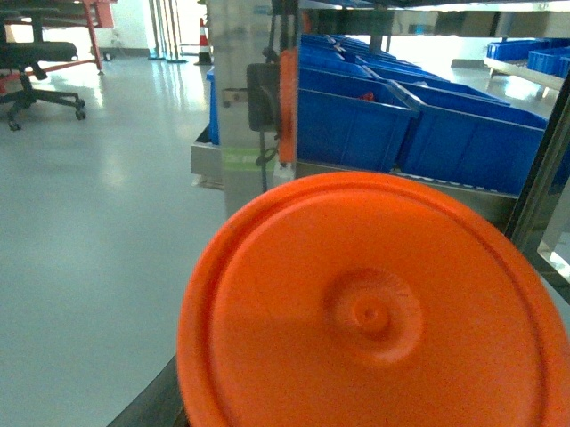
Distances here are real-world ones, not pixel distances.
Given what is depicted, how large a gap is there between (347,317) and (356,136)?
800 mm

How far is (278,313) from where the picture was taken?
7.6 centimetres

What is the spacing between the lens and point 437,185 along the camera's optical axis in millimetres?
862

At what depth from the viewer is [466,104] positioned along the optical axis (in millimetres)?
1117

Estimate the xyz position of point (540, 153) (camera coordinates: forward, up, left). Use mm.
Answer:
(769, 146, -543)

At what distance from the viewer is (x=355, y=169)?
83.7 cm

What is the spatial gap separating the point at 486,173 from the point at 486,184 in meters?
0.031

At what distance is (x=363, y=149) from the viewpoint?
852mm

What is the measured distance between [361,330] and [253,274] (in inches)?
1.02

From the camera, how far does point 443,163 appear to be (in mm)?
878

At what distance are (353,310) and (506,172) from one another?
0.986 m

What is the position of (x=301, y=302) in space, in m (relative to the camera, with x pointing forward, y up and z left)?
(0.078, -0.018, -0.002)

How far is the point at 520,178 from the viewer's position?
899 millimetres

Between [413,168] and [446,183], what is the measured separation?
8.7 cm

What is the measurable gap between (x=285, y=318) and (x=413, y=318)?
2.8 centimetres

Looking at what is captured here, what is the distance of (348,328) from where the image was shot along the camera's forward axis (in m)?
0.076

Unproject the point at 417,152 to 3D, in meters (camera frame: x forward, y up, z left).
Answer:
(0.862, 0.164, -0.305)

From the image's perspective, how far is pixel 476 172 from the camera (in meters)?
0.896
